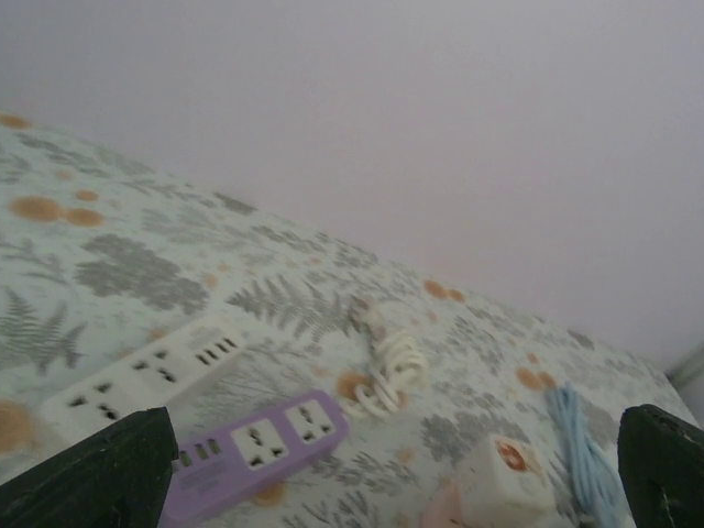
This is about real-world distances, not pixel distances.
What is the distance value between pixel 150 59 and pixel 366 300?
14.39 inches

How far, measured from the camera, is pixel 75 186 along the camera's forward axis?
534 millimetres

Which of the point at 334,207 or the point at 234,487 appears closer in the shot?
the point at 234,487

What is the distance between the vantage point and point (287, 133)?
597mm

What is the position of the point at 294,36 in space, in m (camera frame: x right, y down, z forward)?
(-0.063, -0.251, 0.527)

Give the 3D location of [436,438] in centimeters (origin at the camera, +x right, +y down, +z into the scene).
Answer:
(8.7, 17.9, 48.4)

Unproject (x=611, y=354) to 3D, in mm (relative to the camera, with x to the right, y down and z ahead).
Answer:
(455, 159, 803)

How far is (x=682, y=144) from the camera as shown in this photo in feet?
1.955

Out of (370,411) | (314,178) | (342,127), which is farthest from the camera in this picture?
(314,178)

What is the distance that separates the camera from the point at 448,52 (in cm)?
53.3

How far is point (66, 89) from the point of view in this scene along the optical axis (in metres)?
0.568

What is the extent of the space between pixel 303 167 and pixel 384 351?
266mm

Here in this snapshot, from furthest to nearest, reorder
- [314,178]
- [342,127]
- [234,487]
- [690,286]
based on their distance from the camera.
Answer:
1. [690,286]
2. [314,178]
3. [342,127]
4. [234,487]

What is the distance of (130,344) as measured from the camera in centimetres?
41.5

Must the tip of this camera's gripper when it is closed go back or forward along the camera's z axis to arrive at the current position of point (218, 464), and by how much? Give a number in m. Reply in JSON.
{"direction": "forward", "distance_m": 0.242}

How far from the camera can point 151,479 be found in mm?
91

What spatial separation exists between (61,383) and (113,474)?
1.118 feet

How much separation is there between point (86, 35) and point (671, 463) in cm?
63.6

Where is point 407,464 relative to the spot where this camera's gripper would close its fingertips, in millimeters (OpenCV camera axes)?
(44, 154, 349)

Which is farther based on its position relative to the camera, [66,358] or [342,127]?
[342,127]

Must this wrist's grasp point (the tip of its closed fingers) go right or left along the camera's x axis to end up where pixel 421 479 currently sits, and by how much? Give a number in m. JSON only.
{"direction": "right", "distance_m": 0.057}

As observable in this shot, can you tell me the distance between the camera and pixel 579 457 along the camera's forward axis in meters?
0.531

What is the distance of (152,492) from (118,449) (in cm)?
1.6

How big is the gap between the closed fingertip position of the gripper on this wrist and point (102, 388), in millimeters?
314

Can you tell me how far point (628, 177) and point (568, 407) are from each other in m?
0.322

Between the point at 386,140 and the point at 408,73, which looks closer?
the point at 408,73

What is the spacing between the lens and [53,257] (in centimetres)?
44.9
